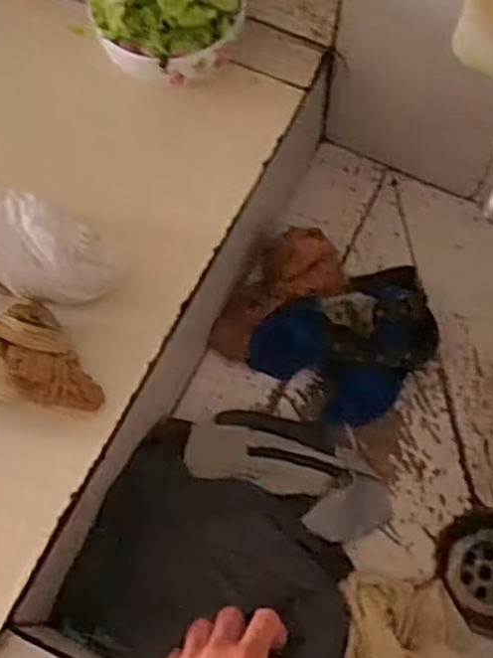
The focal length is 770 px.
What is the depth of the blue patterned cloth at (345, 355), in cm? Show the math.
Opposite edges: (246, 363), (426, 298)
Physical size ≈ 17.8 cm
Apparent size = √((426 − 246)² + (363 − 298)²) = 191 px
Distance = focal length × physical size ÷ apparent size = 770 × 17.8 ÷ 191 = 71.8 cm
